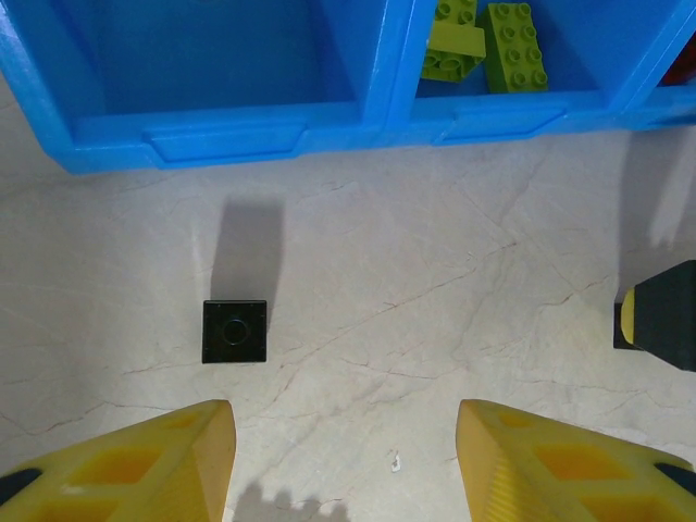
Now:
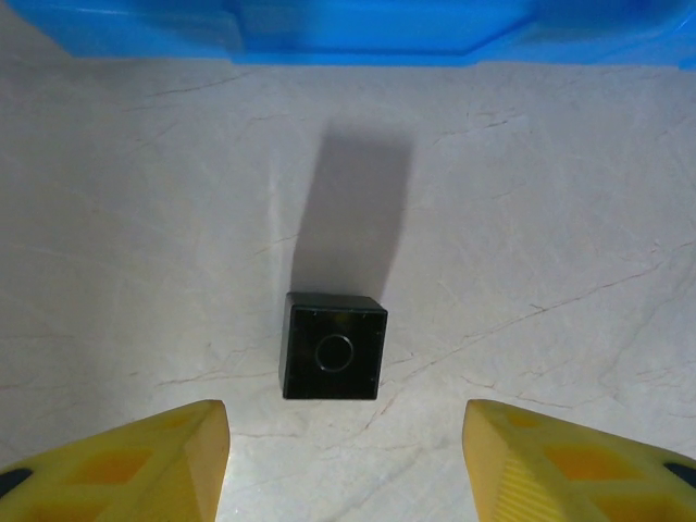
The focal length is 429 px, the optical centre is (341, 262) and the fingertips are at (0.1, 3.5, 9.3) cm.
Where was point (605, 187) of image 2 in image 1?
[421, 220]
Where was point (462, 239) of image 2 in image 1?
[326, 262]
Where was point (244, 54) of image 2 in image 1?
[165, 164]
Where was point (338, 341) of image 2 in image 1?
[237, 324]
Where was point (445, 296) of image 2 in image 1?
[319, 300]
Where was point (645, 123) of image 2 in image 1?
[439, 178]
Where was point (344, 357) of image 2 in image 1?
[242, 334]
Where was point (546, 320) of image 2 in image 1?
[398, 313]
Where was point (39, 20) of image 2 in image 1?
[56, 157]
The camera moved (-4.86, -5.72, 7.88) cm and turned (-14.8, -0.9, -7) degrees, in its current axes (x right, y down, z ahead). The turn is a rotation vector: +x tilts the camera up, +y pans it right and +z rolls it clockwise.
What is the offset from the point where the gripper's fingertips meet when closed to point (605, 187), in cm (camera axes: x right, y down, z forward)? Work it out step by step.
Same point in image 1: (421, 220)
Lens distortion: small
Corrected for the turn = (421, 220) rotated by (14.8, 0.9, 7) degrees = (445, 114)
Disparity in x = 445 - 605 = -160 px
Pixels from centre = 445 - 341 = 104 px
Depth = (focal length * move right - pixels from centre * move ahead) / disparity = (429 * (-4.86) - 104 * 7.88) / (-160) = (-2084.94 - 819.52) / (-160) = -2904.46 / (-160) = 18.2 cm
Right of the camera: about 11.4 cm
Down from the camera: about -3.2 cm
From the fingertips = (right, down, depth) - fingertips = (11.4, -3.2, 18.2) - (0.1, 3.5, 9.3) = (11.3, -6.7, 8.9) cm
Between the fingers? no
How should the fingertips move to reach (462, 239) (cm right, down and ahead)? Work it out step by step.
Same point in image 1: (326, 262)
Lens distortion: small
Corrected for the turn = (326, 262) rotated by (14.8, 0.9, 7) degrees = (339, 147)
Disparity in x = 339 - 462 = -123 px
Pixels from centre = 339 - 341 = -2 px
Depth = (focal length * move right - pixels from centre * move ahead) / disparity = (429 * (-4.86) - (-2) * 7.88) / (-123) = (-2084.94 - (-15.76)) / (-123) = -2069.18 / (-123) = 16.8 cm
Right of the camera = (x - centre x) * depth / focal length = (462 - 341) * 16.8 / 429 = 4.7 cm
Down from the camera = (y - centre y) * depth / focal length = (239 - 262) * 16.8 / 429 = -0.9 cm
From the fingertips = (right, down, depth) - fingertips = (4.7, -0.9, 16.8) - (0.1, 3.5, 9.3) = (4.6, -4.4, 7.5) cm
Between the fingers? no
